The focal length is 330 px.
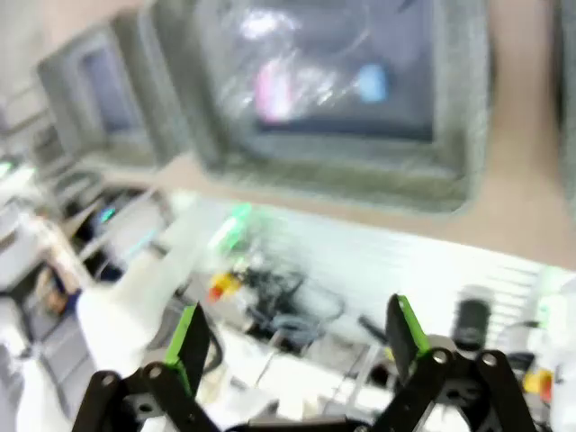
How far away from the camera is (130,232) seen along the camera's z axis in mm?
2305

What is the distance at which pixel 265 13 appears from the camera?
27.8cm

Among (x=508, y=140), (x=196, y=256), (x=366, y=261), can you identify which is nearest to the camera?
(x=508, y=140)

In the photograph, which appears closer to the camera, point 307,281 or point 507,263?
point 507,263

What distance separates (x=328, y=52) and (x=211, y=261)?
1.801ft

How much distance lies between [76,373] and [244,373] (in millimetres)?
3210

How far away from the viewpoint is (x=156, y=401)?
88 mm

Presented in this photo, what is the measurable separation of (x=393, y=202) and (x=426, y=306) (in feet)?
1.45

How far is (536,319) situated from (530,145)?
1.303 ft

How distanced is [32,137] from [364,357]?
7.289 ft

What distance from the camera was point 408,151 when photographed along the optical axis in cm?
30.2

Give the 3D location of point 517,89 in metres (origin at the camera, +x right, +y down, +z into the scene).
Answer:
(0.197, -0.117, 0.214)

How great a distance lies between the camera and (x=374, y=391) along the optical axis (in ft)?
2.47

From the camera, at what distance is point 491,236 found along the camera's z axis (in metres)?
0.31

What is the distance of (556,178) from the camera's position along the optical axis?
234 millimetres

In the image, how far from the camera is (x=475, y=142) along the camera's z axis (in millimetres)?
202

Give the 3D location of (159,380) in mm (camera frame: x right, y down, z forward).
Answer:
(-41, 50, 94)

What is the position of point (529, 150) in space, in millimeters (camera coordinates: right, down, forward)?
(223, -69, 238)

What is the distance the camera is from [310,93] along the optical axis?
31.4 cm

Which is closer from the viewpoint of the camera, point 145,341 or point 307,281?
point 145,341

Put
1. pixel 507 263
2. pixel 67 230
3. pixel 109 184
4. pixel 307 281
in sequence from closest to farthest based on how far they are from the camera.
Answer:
pixel 507 263, pixel 307 281, pixel 67 230, pixel 109 184

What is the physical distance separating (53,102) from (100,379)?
576 millimetres

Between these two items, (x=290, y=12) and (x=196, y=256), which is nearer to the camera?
(x=290, y=12)
